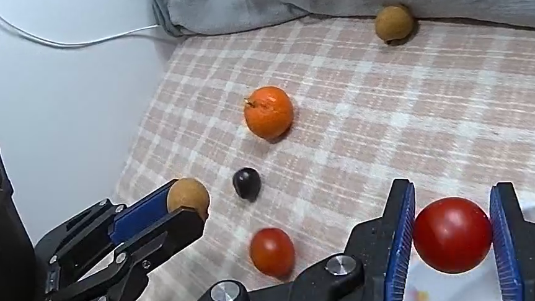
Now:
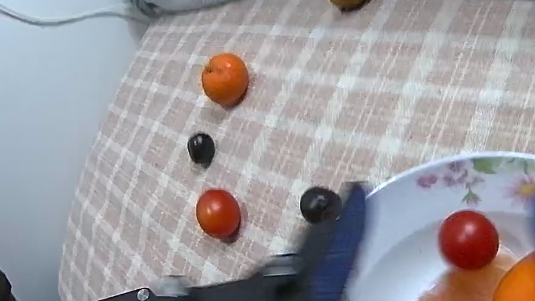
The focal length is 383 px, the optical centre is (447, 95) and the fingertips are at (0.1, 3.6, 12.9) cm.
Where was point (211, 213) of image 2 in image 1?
[266, 253]
